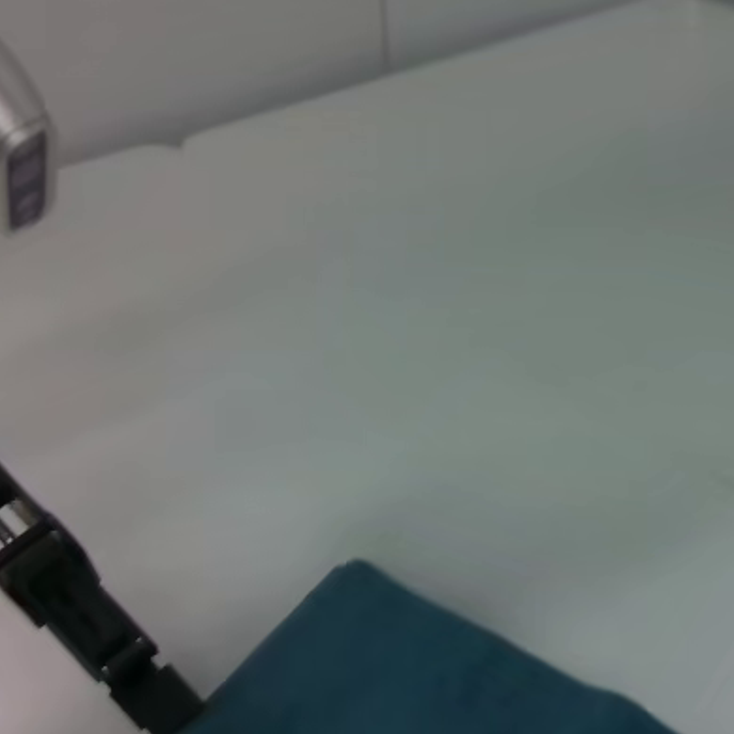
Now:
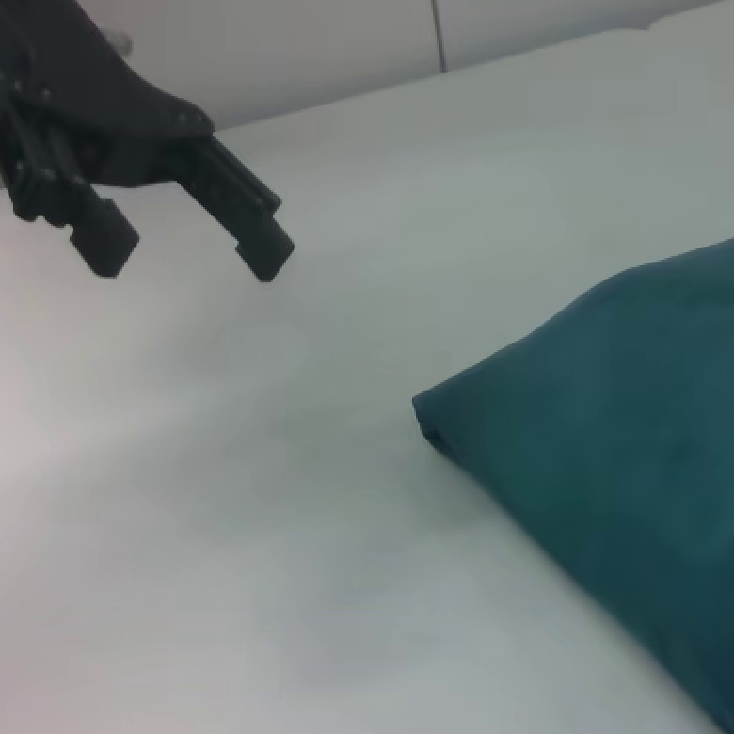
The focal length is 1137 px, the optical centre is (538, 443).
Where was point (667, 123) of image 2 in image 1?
[202, 268]
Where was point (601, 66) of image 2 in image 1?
[133, 199]
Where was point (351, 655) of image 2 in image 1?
out of view
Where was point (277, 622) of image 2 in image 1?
out of view
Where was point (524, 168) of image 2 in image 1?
[45, 326]
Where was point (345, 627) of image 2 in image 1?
out of view
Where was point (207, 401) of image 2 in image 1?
out of view
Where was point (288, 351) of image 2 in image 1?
out of view
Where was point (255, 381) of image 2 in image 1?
out of view
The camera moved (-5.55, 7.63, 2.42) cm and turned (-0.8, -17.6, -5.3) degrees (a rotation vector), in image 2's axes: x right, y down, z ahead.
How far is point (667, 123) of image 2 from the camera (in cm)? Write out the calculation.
Same point in image 1: (202, 268)
Lens distortion: small
Corrected for the turn = (202, 268) rotated by (0.8, 17.6, 5.3) degrees = (577, 245)
Disparity in y = 245 - 123 = 122 px
Pixels from centre = 245 - 443 = -198 px
Depth = (focal length * move down - pixels from centre * move ahead) / disparity = (1137 * 7.63 - (-198) * 2.42) / 122 = (8675.31 - (-479.16)) / 122 = 9154.47 / 122 = 75.0 cm
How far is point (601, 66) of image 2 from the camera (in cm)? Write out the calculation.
Same point in image 1: (133, 199)
Lens distortion: small
Corrected for the turn = (133, 199) rotated by (0.8, 17.6, 5.3) degrees = (520, 177)
Disparity in y = 177 - 66 = 111 px
Pixels from centre = 177 - 443 = -266 px
Depth = (focal length * move down - pixels from centre * move ahead) / disparity = (1137 * 7.63 - (-266) * 2.42) / 111 = (8675.31 - (-643.72)) / 111 = 9319.03 / 111 = 84.0 cm
